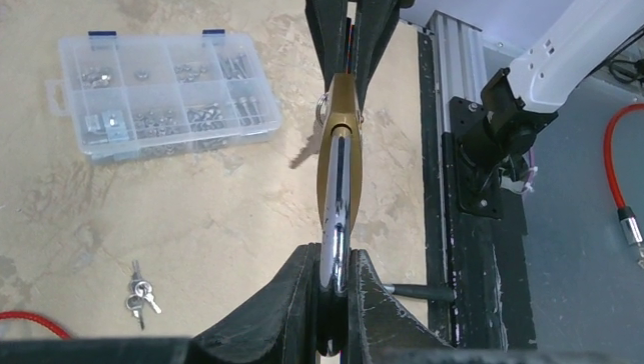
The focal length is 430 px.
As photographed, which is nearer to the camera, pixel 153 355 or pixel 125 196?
pixel 153 355

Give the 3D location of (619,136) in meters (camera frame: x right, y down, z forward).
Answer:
(0.563, -0.086, 0.765)

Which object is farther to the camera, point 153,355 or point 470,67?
point 470,67

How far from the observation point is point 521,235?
573 mm

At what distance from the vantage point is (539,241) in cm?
58.1

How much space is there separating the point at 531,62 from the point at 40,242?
20.64 inches

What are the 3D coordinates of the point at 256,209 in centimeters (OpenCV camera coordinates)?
(-7.0, 3.0, 47.9)

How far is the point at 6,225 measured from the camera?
0.398 m

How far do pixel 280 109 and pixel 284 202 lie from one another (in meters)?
0.131

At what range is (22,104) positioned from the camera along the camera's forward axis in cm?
45.5

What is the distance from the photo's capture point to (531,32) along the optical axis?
768 millimetres

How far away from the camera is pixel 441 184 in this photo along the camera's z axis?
1.906ft

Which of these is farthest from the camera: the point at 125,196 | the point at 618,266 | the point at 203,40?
the point at 618,266

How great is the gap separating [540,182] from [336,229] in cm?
61.2

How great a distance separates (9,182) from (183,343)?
47.0 centimetres

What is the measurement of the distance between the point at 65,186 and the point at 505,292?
502 mm

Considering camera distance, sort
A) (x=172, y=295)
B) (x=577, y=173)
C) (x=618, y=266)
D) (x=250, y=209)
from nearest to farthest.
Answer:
(x=172, y=295), (x=250, y=209), (x=618, y=266), (x=577, y=173)

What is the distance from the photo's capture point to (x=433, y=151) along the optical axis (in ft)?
1.985

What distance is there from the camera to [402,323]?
0.263 feet

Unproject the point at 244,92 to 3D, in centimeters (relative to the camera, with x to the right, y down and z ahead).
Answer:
(-8.7, -10.3, 50.4)

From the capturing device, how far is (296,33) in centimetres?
63.0

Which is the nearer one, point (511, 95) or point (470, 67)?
point (511, 95)

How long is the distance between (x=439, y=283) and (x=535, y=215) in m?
0.206
